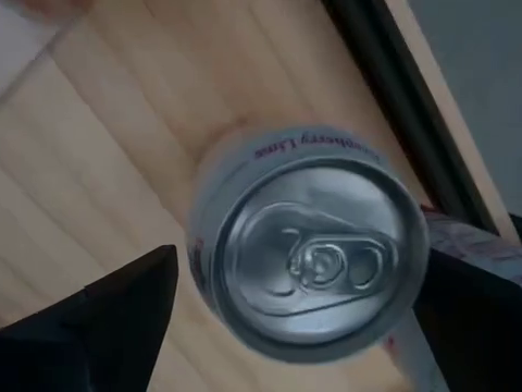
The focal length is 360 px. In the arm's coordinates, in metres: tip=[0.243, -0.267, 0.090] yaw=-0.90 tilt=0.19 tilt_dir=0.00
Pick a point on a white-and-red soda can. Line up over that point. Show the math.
White-and-red soda can: at (307, 255)
Spot straight below the gripper: (284, 258)
Offset right in the picture ≈ 0.000 m
Offset up in the picture ≈ 0.010 m
Picture right, in the arm's axes = (cos(yaw), sin(yaw)) = (cos(-0.90), sin(-0.90)) = (0.622, -0.783)
Picture up, in the arm's axes = (-sin(yaw), cos(yaw)) = (0.783, 0.622)
Move = offset right × picture right + offset up × picture up = 0.000 × (0.622, -0.783) + 0.010 × (0.783, 0.622) = (0.008, 0.006) m
Goal = tip + move = (0.243, -0.267) + (0.008, 0.006) = (0.251, -0.261) m
Distance to move = √(0.008² + 0.006²) = 0.010 m
Already lined up (within 0.02 m)? 0.010 < 0.02, so yes
